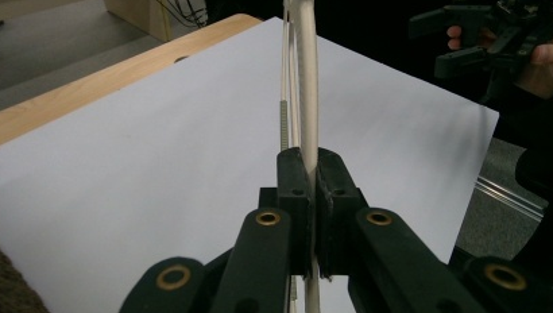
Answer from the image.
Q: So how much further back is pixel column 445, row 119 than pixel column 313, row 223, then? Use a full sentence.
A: Pixel column 445, row 119 is farther from the camera than pixel column 313, row 223 by 38.8 centimetres.
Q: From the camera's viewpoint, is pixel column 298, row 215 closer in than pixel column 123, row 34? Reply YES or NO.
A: YES
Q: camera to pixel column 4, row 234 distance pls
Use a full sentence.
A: Relative to the camera, pixel column 4, row 234 sits at a depth of 28.8 centimetres.
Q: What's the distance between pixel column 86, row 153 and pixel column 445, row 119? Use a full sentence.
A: The segment joining pixel column 86, row 153 and pixel column 445, row 119 has a length of 53.1 centimetres.
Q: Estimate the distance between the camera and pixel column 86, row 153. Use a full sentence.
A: Measured from the camera, pixel column 86, row 153 is 36.4 centimetres away.
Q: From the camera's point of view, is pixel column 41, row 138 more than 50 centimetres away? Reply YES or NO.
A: NO
